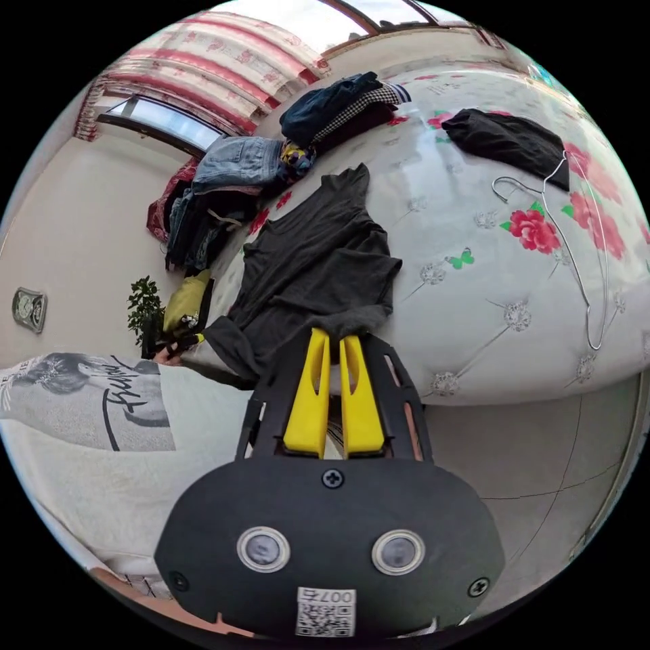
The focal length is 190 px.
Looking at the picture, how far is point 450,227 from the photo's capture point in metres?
0.211

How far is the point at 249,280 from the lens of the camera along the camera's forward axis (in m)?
0.519

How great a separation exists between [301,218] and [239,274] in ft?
1.067

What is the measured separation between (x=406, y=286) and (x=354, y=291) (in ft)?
0.255

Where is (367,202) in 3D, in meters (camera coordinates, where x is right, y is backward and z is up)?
(0.082, -0.316, 0.252)

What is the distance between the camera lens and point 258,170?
53.4 cm

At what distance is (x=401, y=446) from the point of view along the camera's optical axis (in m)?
0.056

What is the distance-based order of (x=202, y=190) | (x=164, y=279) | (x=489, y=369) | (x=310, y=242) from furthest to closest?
(x=164, y=279), (x=202, y=190), (x=310, y=242), (x=489, y=369)

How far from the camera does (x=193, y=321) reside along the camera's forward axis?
0.693 metres

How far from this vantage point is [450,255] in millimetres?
206

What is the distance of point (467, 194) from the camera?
0.644 ft

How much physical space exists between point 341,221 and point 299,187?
0.356 m

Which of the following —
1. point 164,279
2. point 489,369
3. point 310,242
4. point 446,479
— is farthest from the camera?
point 164,279

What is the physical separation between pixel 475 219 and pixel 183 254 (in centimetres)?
123.2

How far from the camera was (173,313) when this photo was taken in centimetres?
69.7

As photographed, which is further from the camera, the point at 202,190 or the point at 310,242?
the point at 202,190

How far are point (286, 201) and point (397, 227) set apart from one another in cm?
48.1

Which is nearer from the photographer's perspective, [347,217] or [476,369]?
[476,369]

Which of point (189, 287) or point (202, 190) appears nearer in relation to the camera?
point (202, 190)

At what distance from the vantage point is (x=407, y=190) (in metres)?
0.266

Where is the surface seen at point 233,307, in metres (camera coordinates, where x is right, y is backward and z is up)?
(-0.284, -0.540, 0.075)

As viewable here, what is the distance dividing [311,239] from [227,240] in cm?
79.7

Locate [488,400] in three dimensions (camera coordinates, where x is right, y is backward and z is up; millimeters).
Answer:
(186, -161, -79)
